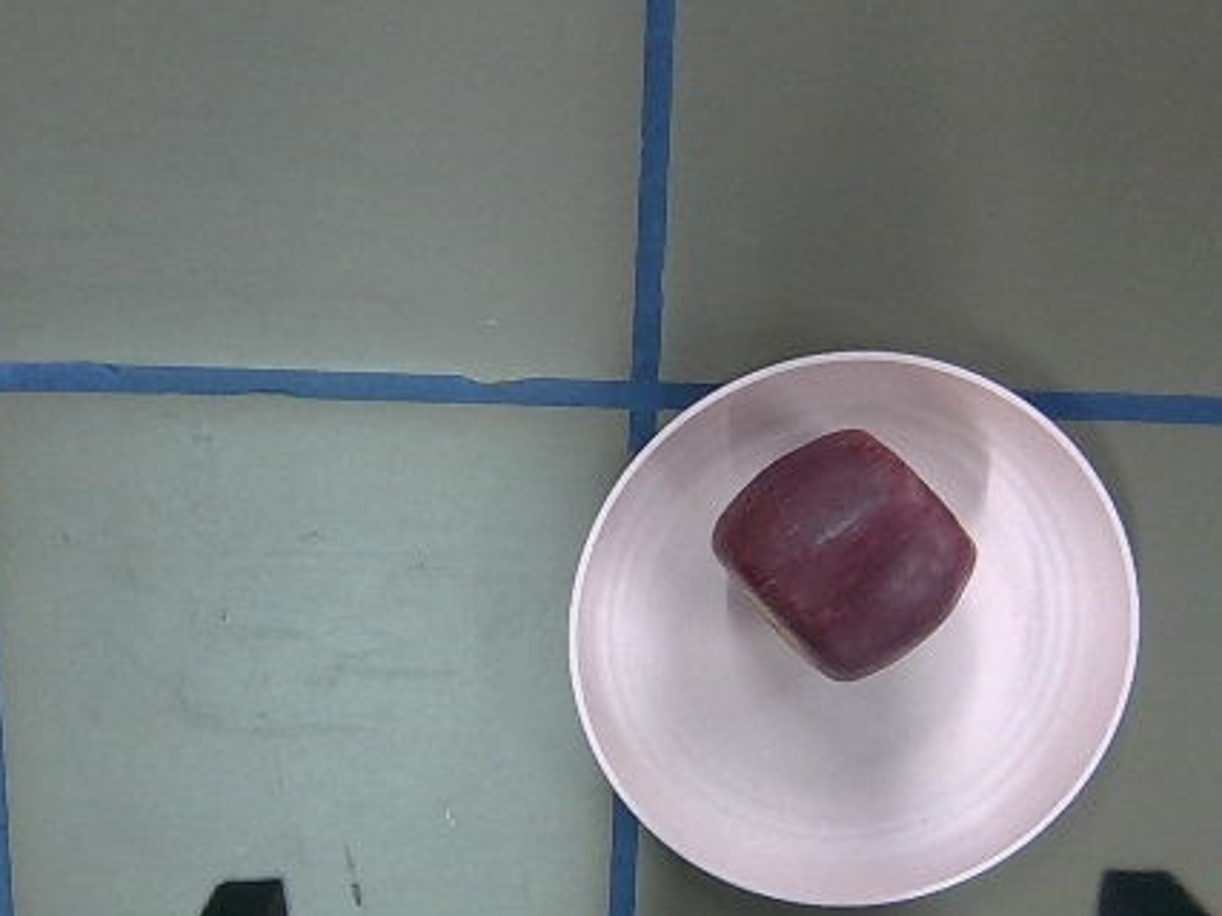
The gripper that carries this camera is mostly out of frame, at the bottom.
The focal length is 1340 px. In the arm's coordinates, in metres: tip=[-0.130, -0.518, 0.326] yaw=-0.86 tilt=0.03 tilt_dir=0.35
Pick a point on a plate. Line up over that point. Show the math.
Plate: at (808, 788)
Going straight down, the gripper lands at: (637, 534)
Gap right in the picture ≈ 0.063 m
Gap up in the picture ≈ -0.097 m
Picture right, in the arm's axes = (cos(yaw), sin(yaw)) = (cos(-0.86), sin(-0.86)) = (0.652, -0.758)
Picture up, in the arm's axes = (-sin(yaw), cos(yaw)) = (0.758, 0.652)
Move = gap right × picture right + gap up × picture up = 0.063 × (0.652, -0.758) + (-0.097) × (0.758, 0.652) = (-0.032, -0.111) m
Goal = tip + move = (-0.130, -0.518) + (-0.032, -0.111) = (-0.162, -0.629) m
Distance to move = √((-0.032)² + (-0.111)²) = 0.116 m
Lined up before the move (within 0.02 m)? 0.116 ≥ 0.02, so no
